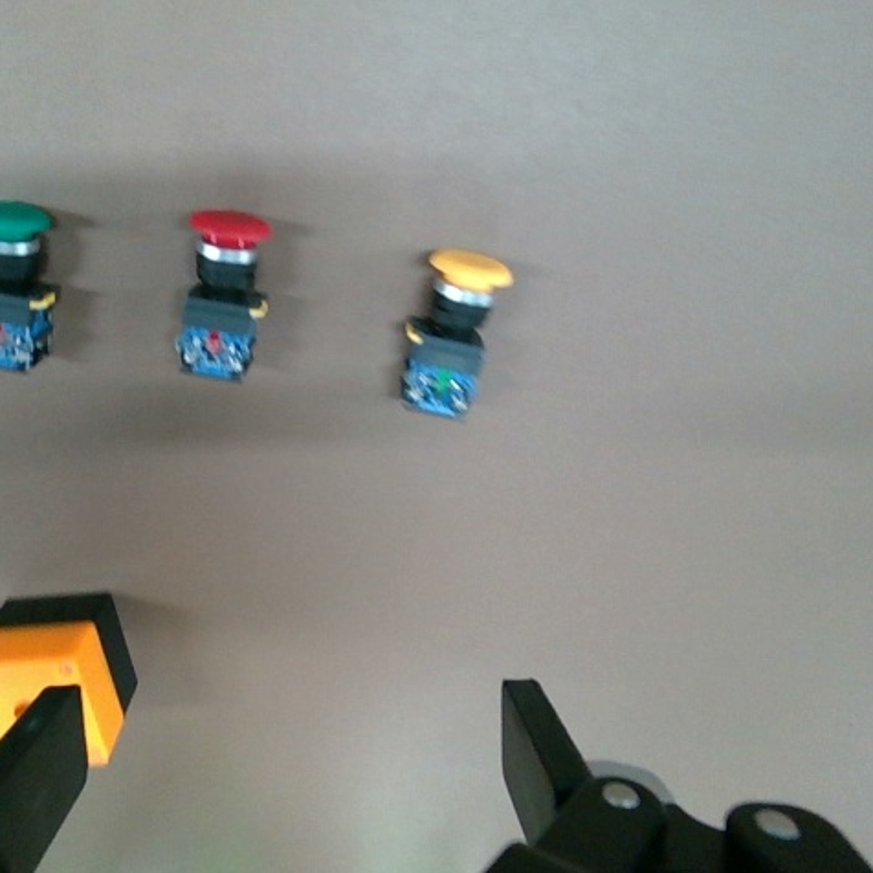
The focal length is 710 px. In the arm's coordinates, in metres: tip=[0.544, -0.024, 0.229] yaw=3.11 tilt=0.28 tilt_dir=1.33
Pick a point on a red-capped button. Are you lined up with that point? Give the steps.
Red-capped button: pixel (232, 230)
Going straight down, the gripper lands at: (341, 378)
Gap right in the picture ≈ -0.049 m
Gap up in the picture ≈ 0.082 m
Picture right, in the arm's axes = (cos(yaw), sin(yaw)) = (cos(3.11), sin(3.11)) = (-1.000, 0.032)
Picture up, in the arm's axes = (-sin(yaw), cos(yaw)) = (-0.032, -1.000)
Move = gap right * picture right + gap up * picture up = -0.049 * (-1.000, 0.032) + 0.082 * (-0.032, -1.000) = (0.046, -0.084) m
New position = tip + move = (0.544, -0.024) + (0.046, -0.084) = (0.590, -0.108) m
Length of the move = sqrt(0.046^2 + (-0.084)^2) = 0.096 m
Lined up (within 0.02 m)? 0.096 >= 0.02, so no
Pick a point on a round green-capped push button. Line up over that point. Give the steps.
Round green-capped push button: pixel (2, 221)
Going straight down, the gripper lands at: (341, 378)
Gap right in the picture ≈ -0.155 m
Gap up in the picture ≈ 0.086 m
Picture right, in the arm's axes = (cos(yaw), sin(yaw)) = (cos(3.11), sin(3.11)) = (-1.000, 0.032)
Picture up, in the arm's axes = (-sin(yaw), cos(yaw)) = (-0.032, -1.000)
Move = gap right * picture right + gap up * picture up = -0.155 * (-1.000, 0.032) + 0.086 * (-0.032, -1.000) = (0.152, -0.091) m
New position = tip + move = (0.544, -0.024) + (0.152, -0.091) = (0.696, -0.115) m
Length of the move = sqrt(0.152^2 + (-0.091)^2) = 0.177 m
Already lined up (within 0.02 m)? 0.177 >= 0.02, so no
